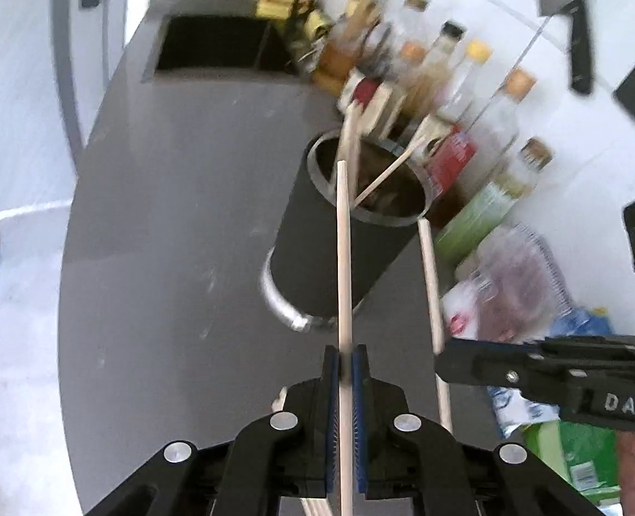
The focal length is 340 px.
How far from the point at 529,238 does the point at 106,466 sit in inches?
17.94

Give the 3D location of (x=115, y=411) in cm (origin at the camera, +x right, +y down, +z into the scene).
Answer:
(-18.4, 13.3, 24.4)

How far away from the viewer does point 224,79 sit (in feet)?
1.857

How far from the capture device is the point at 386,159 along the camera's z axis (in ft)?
0.923

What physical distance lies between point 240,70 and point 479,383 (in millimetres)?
683

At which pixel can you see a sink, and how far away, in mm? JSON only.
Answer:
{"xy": [214, 42], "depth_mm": 668}

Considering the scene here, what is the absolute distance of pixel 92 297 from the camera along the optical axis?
29.4 cm

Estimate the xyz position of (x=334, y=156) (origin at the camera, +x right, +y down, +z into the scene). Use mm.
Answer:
(13, -82, 269)

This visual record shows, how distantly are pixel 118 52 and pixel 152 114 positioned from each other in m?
0.691

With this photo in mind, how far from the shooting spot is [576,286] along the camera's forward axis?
0.313 meters

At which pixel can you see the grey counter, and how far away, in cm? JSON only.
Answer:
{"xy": [170, 244], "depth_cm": 35.4}

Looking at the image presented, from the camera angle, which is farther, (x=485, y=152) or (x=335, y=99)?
(x=335, y=99)

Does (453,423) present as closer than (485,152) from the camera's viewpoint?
Yes

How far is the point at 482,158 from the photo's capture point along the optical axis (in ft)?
1.300

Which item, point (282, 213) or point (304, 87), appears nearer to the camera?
point (282, 213)

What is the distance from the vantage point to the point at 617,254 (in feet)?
0.853

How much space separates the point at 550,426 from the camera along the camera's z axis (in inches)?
11.60

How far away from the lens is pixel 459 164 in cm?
39.7

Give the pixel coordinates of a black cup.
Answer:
[329,238]

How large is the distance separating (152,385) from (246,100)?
47.5 cm
